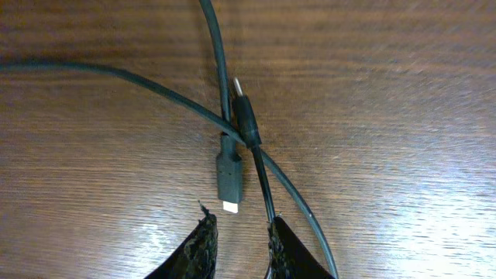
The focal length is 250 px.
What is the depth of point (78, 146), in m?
0.132
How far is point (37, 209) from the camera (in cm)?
14.7
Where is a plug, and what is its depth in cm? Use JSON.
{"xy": [229, 165], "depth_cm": 12.0}
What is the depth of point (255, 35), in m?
0.107
